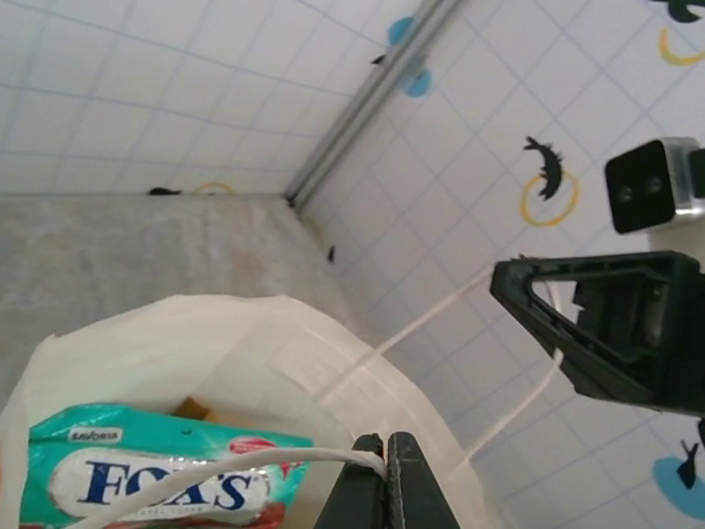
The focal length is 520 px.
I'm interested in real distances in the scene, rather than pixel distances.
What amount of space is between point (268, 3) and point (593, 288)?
0.483 metres

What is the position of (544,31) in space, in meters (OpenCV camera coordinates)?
(0.240, -0.291, 0.647)

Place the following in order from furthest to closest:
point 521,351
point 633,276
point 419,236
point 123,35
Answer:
point 419,236, point 521,351, point 123,35, point 633,276

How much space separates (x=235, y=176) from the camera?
781 millimetres

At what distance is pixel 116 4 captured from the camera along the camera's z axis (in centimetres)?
47.7

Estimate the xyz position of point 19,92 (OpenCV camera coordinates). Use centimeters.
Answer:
(-30.2, -15.5, 48.9)

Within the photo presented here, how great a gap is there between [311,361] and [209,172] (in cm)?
51.8

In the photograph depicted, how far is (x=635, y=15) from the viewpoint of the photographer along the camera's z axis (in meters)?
0.585

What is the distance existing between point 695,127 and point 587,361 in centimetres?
48.7

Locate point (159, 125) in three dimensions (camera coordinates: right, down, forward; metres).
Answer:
(-0.223, -0.160, 0.619)

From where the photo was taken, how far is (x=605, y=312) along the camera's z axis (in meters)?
0.231

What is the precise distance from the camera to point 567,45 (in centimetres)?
63.2

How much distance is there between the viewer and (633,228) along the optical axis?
0.836 ft

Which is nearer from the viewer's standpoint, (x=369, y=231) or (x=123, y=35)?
(x=123, y=35)

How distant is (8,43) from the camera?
45.1 centimetres

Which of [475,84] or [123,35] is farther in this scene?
[475,84]

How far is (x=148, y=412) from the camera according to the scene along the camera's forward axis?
256 mm

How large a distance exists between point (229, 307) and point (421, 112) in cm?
57.8

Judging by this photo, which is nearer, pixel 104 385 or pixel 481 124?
pixel 104 385

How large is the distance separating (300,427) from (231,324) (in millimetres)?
78

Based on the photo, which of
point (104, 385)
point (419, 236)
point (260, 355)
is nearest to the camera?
point (104, 385)

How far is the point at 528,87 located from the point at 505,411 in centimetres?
44.2

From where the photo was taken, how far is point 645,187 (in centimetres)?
24.8
